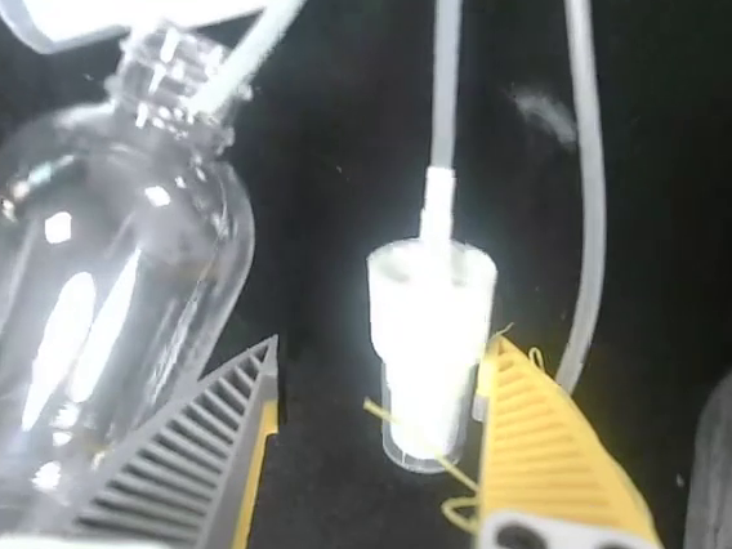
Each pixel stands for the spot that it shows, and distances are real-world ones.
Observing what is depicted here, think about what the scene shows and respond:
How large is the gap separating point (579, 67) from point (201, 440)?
0.096 meters

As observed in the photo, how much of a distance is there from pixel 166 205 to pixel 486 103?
6.5 centimetres

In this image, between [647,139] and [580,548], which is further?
[647,139]

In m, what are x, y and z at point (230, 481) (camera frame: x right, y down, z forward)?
(-0.022, 0.034, 0.095)

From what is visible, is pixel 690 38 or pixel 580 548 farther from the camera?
pixel 690 38

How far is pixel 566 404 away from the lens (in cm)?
10.6

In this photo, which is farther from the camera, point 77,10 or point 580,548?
point 77,10

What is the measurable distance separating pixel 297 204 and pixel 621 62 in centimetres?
6.7

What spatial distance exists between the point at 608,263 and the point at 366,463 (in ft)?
0.228

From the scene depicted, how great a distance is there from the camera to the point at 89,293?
121 millimetres

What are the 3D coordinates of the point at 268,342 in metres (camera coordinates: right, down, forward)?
(-0.021, 0.015, 0.128)

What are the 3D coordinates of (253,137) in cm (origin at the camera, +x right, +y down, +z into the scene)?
(-2.2, -2.7, 11.5)

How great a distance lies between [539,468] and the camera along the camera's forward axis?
0.094 meters

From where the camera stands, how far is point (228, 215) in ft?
0.390

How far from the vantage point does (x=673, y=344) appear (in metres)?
0.127

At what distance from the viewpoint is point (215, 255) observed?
0.121 meters

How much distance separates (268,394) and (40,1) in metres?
0.084

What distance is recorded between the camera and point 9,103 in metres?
0.113

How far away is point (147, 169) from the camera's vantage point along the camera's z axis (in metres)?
0.114

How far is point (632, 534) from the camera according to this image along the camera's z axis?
0.079m
